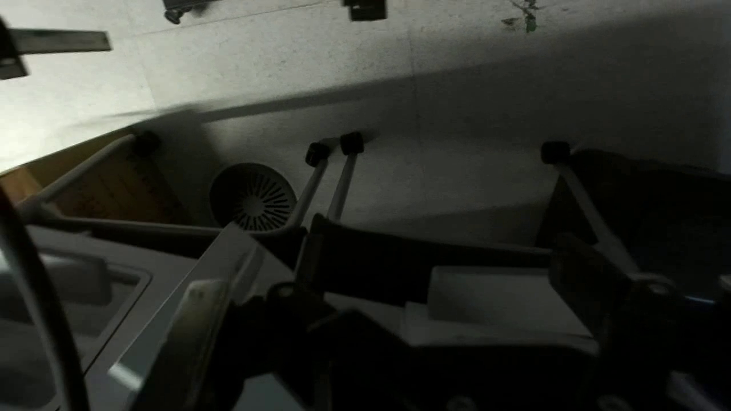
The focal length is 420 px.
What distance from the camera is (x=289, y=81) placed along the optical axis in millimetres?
968

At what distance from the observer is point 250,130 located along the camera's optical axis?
1.027 m

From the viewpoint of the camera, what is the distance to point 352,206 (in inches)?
42.62

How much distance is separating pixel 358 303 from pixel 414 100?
1.862 feet

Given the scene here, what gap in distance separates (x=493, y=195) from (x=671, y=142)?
39.6 centimetres

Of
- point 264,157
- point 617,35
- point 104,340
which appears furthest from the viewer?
point 264,157

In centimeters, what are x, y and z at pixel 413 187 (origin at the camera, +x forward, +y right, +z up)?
(103.9, 12.0, 4.6)

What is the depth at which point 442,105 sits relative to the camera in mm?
951

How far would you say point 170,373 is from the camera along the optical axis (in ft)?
0.276

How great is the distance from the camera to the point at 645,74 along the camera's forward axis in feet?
2.899

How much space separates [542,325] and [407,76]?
70.1 centimetres

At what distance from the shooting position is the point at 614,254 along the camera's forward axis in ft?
1.840

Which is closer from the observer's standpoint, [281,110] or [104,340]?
[104,340]

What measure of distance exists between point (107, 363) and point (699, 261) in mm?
890

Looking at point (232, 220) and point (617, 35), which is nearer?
point (617, 35)

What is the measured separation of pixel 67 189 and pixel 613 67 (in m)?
1.100

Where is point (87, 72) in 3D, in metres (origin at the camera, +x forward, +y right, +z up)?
(1.003, -0.664, 0.319)

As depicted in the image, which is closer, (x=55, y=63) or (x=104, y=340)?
(x=104, y=340)

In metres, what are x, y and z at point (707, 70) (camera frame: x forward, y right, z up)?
(0.870, 0.712, 0.281)

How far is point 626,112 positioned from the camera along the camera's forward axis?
916 mm

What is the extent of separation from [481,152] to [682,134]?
0.431 metres

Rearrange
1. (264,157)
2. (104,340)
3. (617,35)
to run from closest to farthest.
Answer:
(104,340)
(617,35)
(264,157)

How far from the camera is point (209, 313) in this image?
102 mm
